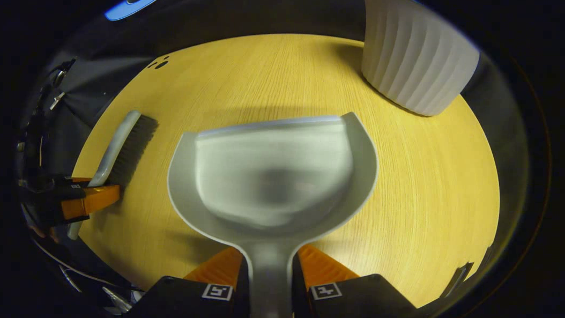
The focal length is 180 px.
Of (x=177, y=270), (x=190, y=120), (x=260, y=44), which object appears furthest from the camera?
(x=260, y=44)

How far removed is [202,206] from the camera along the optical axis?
148mm

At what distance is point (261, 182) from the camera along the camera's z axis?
164 millimetres

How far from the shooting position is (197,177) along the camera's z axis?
170 mm

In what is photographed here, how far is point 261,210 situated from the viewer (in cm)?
15.1

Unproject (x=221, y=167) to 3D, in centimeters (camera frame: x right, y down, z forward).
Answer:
(-6.5, 0.9, 17.4)

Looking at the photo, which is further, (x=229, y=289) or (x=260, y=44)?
(x=260, y=44)

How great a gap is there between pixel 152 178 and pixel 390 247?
0.289 metres

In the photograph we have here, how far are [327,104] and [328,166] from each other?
99 millimetres

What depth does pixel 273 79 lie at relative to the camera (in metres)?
0.235

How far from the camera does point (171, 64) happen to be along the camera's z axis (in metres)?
0.304

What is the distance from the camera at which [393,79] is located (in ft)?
0.569

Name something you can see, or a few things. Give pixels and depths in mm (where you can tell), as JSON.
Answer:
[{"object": "bin", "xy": [416, 69]}, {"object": "dustpan", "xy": [271, 179], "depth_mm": 165}]

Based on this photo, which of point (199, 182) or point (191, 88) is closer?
point (199, 182)

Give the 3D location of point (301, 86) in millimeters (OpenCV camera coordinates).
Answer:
(29, -120, 226)

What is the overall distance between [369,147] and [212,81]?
0.257 meters

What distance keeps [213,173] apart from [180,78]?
9.93 inches

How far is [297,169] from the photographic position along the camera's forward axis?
16.8 cm
